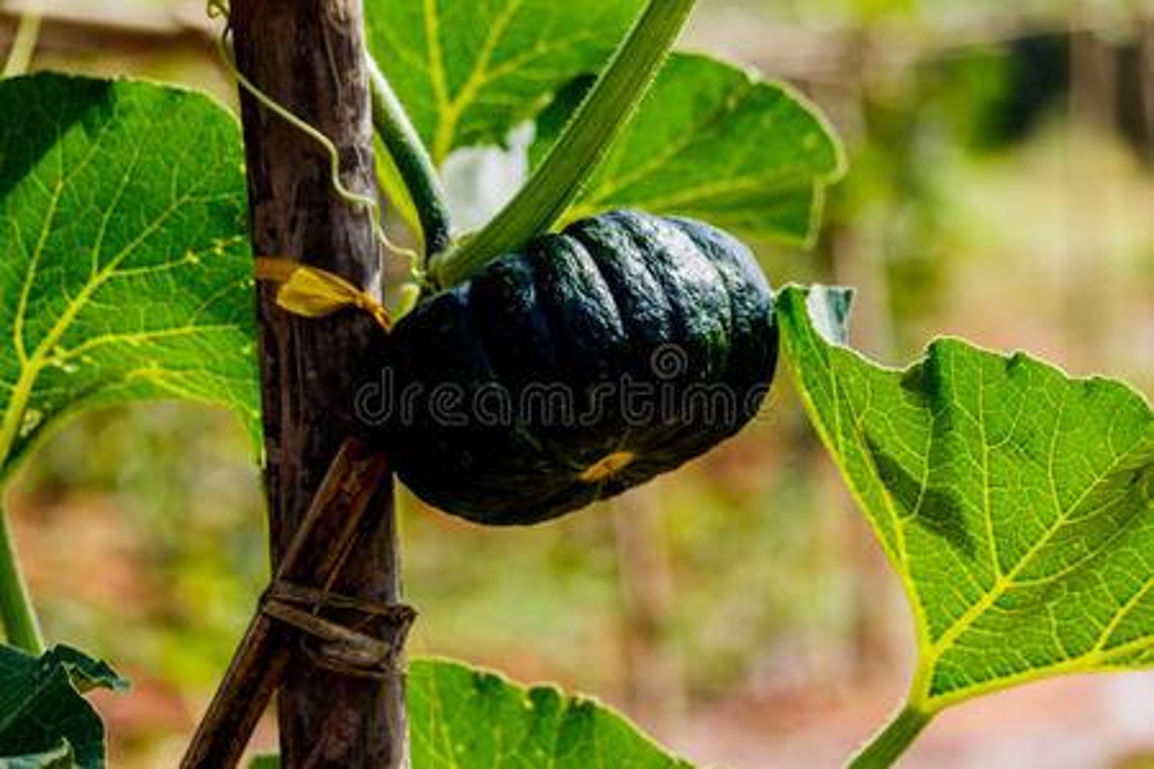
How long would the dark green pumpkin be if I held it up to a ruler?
Approximately 6 inches
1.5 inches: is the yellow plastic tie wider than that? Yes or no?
No
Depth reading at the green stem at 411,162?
Approximately 31 inches
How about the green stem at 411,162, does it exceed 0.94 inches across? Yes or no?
No
